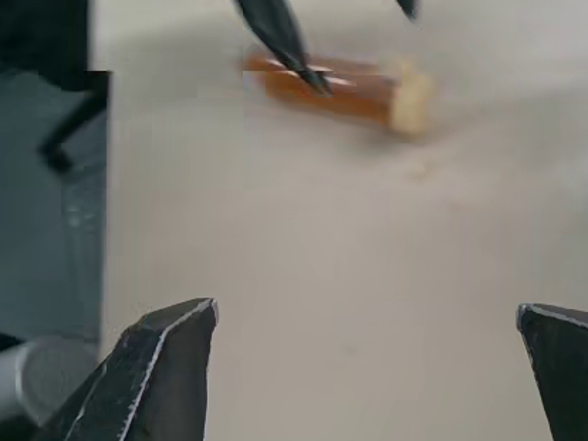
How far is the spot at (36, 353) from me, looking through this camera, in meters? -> Approx. 0.395 m.
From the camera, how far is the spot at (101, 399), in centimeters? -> Approx. 6.4 cm.
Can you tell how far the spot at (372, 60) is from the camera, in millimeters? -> Approx. 343 mm.
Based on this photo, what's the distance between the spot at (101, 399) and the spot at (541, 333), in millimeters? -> Approx. 69 mm.
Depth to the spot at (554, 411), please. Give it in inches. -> Approx. 3.3 in.
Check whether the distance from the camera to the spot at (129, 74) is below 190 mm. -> No.
